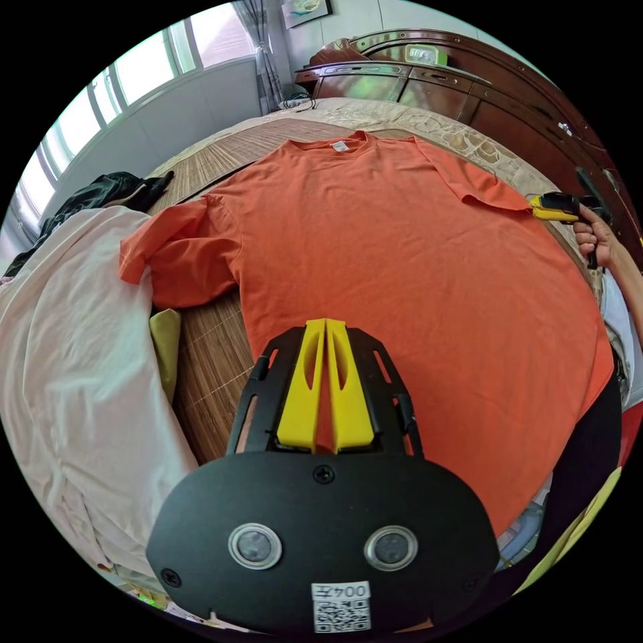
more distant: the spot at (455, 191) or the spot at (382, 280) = the spot at (455, 191)
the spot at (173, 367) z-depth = 15.7 cm
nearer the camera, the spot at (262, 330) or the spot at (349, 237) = the spot at (262, 330)
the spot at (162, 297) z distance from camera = 18.3 cm
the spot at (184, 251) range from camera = 17.8 cm
